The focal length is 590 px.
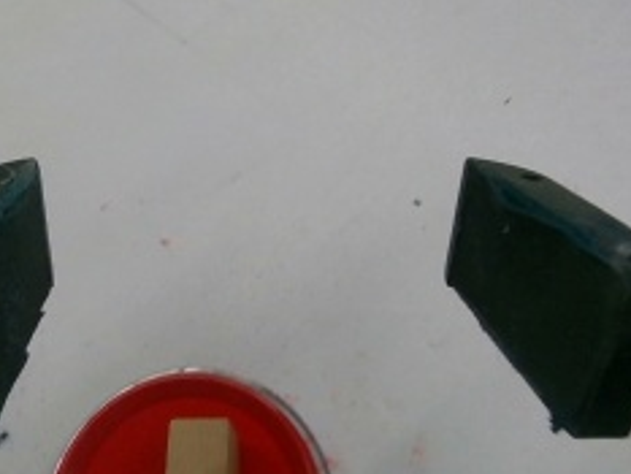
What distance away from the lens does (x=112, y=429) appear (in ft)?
0.537

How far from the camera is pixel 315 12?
27.5 centimetres

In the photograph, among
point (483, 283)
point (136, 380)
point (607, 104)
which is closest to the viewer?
point (483, 283)

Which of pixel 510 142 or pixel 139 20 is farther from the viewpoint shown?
pixel 139 20

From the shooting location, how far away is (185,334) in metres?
0.192

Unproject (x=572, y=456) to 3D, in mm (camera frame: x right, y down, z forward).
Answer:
(69, 60, 173)

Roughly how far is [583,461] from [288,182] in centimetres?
12.6

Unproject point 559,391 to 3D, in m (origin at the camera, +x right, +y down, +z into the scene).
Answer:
(0.035, 0.022, 0.092)

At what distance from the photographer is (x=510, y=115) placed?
0.238 m

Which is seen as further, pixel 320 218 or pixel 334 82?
pixel 334 82

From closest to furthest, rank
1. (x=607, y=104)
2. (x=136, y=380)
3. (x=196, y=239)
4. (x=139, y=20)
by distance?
(x=136, y=380) < (x=196, y=239) < (x=607, y=104) < (x=139, y=20)

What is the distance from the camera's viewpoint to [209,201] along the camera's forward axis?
0.722ft

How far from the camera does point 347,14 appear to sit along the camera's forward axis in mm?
273

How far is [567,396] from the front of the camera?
0.091 meters

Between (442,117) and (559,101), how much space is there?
0.043 metres

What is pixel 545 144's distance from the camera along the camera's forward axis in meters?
0.229

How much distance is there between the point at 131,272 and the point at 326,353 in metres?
0.075

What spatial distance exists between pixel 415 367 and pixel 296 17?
17.1 cm

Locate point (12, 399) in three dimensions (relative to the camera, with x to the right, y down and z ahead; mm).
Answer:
(-100, 54, 180)

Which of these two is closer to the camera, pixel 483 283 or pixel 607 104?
pixel 483 283

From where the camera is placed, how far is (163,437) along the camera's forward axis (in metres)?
0.163

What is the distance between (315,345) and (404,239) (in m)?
0.049

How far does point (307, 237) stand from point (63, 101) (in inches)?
5.26
